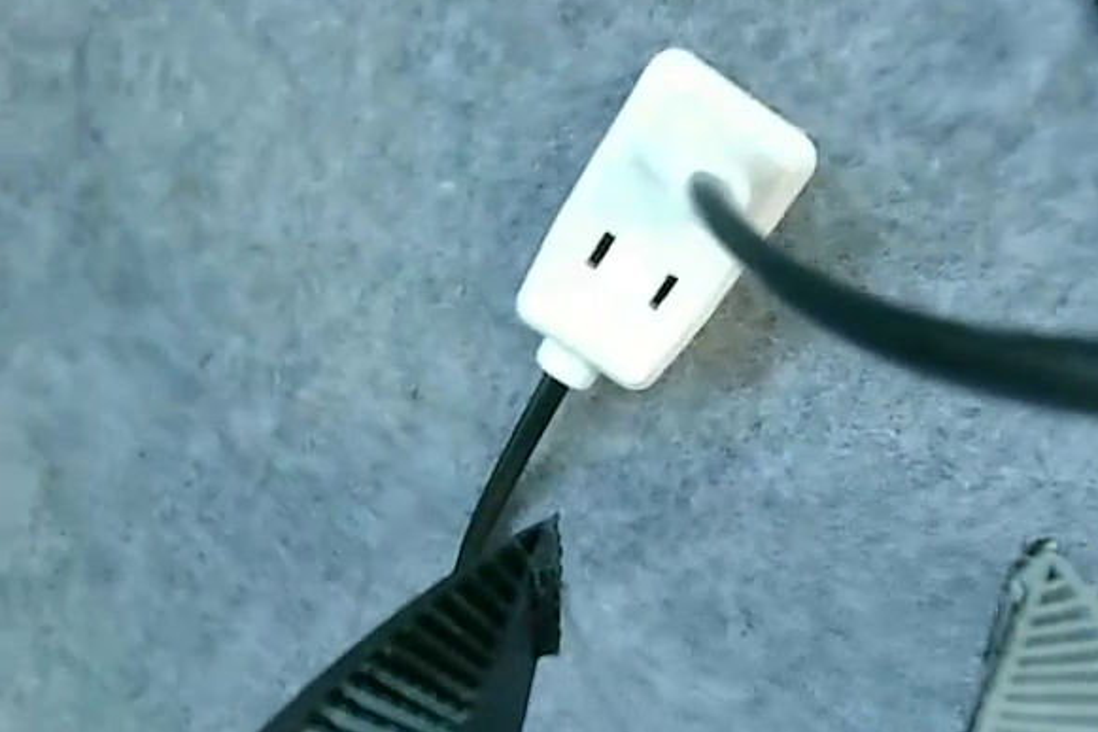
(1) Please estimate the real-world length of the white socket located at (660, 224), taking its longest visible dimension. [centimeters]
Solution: 6.0 centimeters
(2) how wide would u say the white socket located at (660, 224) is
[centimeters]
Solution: 3.2 centimeters
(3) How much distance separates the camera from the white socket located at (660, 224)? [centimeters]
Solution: 14.7 centimeters
